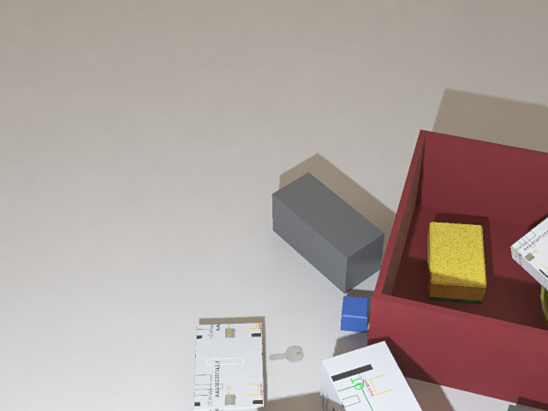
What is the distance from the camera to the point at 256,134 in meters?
1.237

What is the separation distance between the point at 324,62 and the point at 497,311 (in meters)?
0.501

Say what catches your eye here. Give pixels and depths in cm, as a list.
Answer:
- key (289, 354): 98.0 cm
- box (229, 367): 94.2 cm

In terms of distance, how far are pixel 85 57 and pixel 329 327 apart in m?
0.612

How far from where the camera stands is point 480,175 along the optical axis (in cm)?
107.0

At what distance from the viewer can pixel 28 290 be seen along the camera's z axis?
1051 mm

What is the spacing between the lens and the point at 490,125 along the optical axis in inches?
48.94

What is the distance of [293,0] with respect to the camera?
1.463 m

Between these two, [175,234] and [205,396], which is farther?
[175,234]

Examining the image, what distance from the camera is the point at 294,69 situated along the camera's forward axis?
133.5 centimetres

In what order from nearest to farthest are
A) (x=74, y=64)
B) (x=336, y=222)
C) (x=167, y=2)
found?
1. (x=336, y=222)
2. (x=74, y=64)
3. (x=167, y=2)

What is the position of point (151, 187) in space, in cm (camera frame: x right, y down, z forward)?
(-15.8, -2.4, 116.8)

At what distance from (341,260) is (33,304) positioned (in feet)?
1.167

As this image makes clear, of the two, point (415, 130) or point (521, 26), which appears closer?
point (415, 130)

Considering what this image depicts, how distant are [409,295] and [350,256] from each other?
0.092m

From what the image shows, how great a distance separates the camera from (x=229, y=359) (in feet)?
3.115

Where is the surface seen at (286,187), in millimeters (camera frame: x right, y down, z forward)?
(15, -21, 1073)

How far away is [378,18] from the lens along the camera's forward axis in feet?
4.673
